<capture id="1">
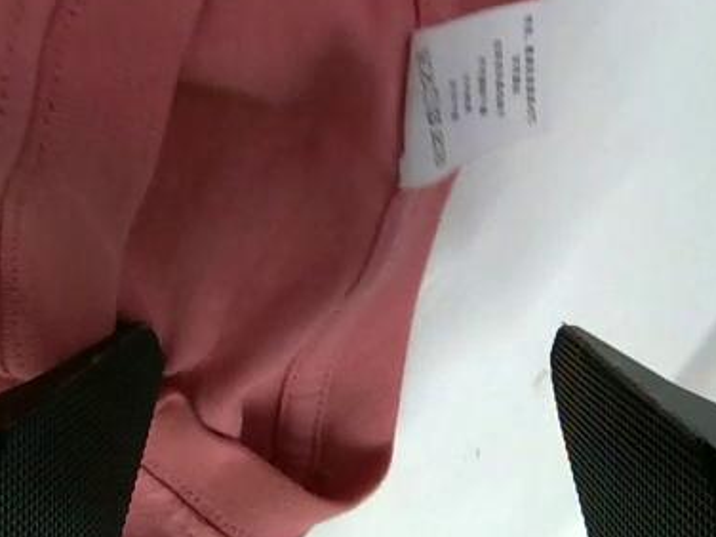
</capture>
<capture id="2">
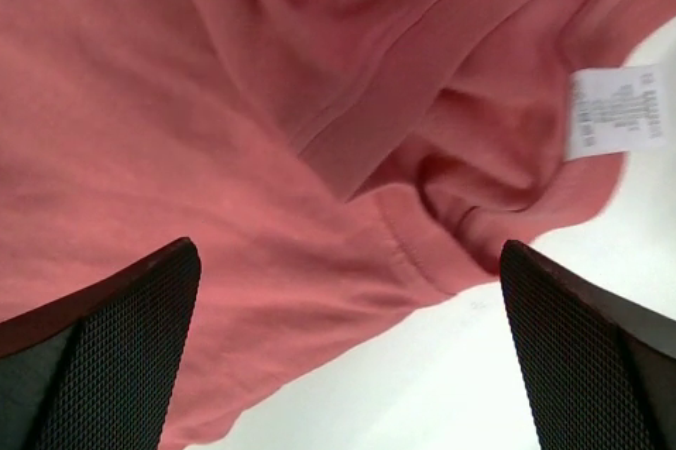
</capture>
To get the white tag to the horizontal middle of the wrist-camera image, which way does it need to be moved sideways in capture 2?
left
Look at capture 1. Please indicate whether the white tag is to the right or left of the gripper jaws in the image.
right
